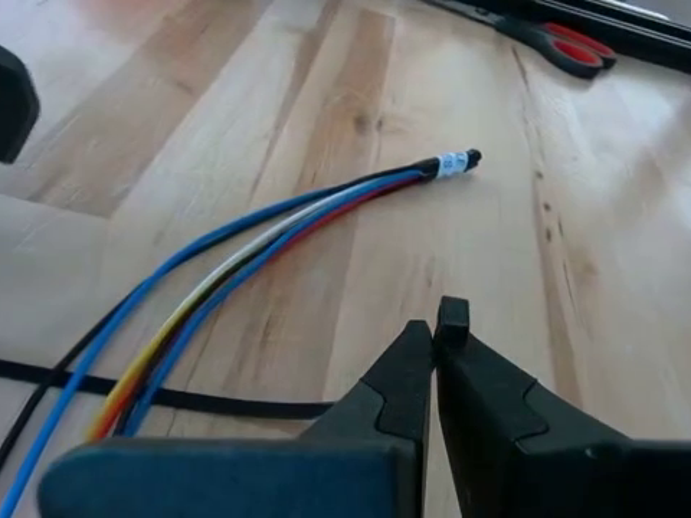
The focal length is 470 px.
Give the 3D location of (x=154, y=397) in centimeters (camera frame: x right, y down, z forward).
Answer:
(-5.3, 3.9, 13.4)

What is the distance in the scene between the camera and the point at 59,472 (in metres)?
0.04

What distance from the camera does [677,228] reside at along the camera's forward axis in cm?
23.6

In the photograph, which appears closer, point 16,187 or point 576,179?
point 16,187

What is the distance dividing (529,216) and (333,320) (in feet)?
0.39

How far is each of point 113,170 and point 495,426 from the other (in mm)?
183

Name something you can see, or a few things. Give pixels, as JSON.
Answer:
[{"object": "cables", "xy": [232, 266]}, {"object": "thin dark strand", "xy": [209, 400]}]

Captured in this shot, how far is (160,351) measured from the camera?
0.472 feet

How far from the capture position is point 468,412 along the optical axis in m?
0.07

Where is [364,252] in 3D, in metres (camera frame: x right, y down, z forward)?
(0.008, -0.003, 0.186)

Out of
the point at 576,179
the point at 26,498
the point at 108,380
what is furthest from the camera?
the point at 576,179

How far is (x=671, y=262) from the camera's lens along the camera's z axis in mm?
215

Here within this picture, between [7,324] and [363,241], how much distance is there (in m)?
0.12

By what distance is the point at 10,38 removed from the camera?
0.24m

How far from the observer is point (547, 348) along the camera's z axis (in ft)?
0.55

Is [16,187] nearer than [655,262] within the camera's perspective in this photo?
Yes

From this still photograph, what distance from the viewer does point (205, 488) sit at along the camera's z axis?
0.121ft

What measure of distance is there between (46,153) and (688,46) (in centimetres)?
49.6
